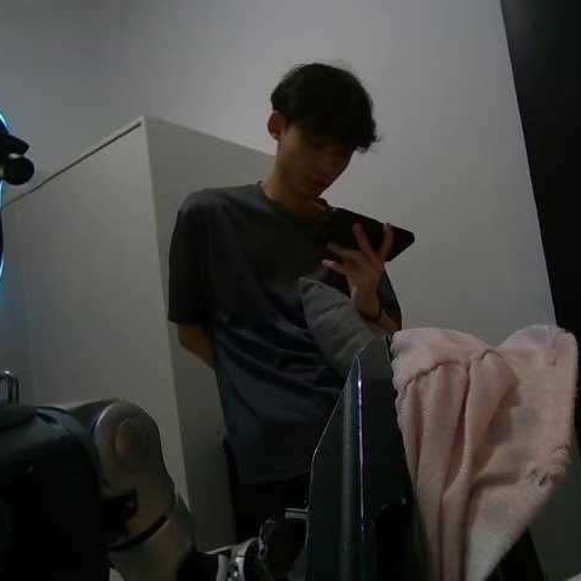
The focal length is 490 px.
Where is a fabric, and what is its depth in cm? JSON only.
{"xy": [240, 253], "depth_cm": 91.9}
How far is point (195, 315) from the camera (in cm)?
94.0
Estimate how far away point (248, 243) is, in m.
0.922
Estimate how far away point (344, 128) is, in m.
0.867
